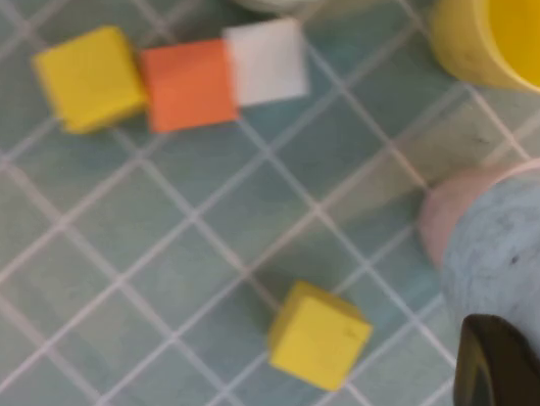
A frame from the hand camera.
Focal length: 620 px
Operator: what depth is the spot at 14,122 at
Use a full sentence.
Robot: In this image, the depth of the spot at 14,122 is roughly 0.306 m.
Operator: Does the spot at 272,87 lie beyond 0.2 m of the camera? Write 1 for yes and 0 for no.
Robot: 1
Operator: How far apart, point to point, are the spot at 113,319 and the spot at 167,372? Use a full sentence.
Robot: Taking depth into account, the spot at 113,319 and the spot at 167,372 are 0.038 m apart.
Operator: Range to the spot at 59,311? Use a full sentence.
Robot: The spot at 59,311 appears at a camera distance of 0.311 m.
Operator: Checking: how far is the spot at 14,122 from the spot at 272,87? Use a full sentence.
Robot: The segment joining the spot at 14,122 and the spot at 272,87 has a length of 0.128 m.
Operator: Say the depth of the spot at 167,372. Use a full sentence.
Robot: The camera depth at the spot at 167,372 is 0.315 m.
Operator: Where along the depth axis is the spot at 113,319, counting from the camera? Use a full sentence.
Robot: Relative to the camera, the spot at 113,319 sits at a depth of 0.312 m.
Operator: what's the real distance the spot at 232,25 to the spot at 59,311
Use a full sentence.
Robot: A straight line from the spot at 232,25 to the spot at 59,311 would be 0.165 m long.
